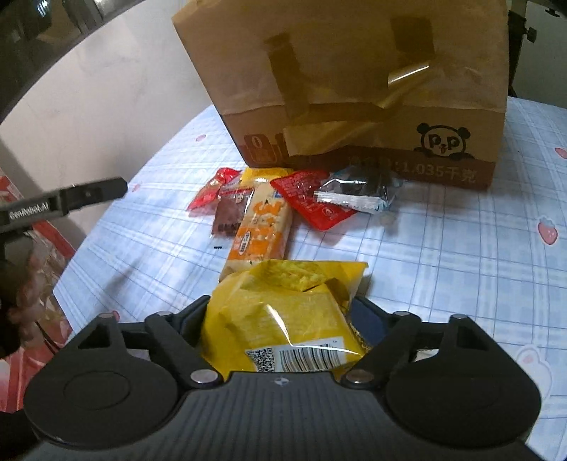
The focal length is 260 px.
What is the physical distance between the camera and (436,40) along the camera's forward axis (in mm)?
123

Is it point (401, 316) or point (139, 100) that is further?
point (139, 100)

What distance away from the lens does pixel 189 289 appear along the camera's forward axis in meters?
0.25

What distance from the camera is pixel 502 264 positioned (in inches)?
6.13

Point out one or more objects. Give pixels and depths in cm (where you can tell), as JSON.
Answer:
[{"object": "table", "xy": [460, 248], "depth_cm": 18.0}, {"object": "taped cardboard box", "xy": [354, 88], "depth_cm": 19.0}, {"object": "yellow snack packet", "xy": [283, 316]}, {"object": "orange-and-white wafer bar", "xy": [262, 226], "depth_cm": 24.1}, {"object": "brown packet", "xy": [230, 216], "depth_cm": 28.1}, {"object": "dark clear-wrapped snack", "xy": [358, 191]}]

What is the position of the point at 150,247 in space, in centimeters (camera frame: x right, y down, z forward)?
(-17.6, 1.4, 32.5)

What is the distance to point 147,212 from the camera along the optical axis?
386 millimetres

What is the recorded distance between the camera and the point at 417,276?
0.597 feet

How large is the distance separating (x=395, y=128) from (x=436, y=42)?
0.296ft

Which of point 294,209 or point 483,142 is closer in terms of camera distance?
point 483,142

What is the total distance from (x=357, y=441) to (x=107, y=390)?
0.182 ft

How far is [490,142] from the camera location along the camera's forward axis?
160 mm

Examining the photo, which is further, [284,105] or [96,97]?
[96,97]

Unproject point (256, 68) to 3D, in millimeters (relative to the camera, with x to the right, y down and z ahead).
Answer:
(-24, -160, 218)

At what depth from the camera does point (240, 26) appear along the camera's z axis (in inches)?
7.26

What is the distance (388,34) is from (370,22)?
15 mm

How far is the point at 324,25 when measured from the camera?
0.505 feet

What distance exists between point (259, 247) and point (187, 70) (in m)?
1.09
